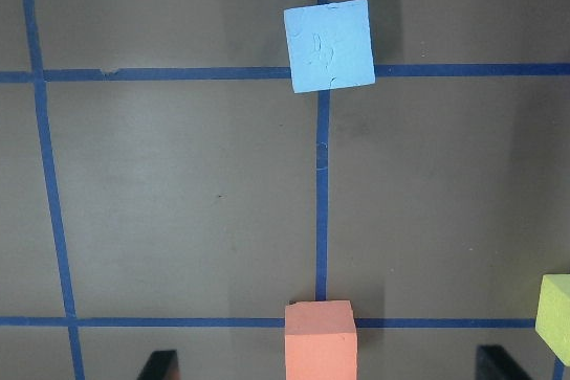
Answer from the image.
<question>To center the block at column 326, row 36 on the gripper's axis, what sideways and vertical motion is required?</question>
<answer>It's 0.015 metres right and 0.141 metres up.</answer>
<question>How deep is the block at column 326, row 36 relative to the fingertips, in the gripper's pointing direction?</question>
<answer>0.204 metres forward.</answer>
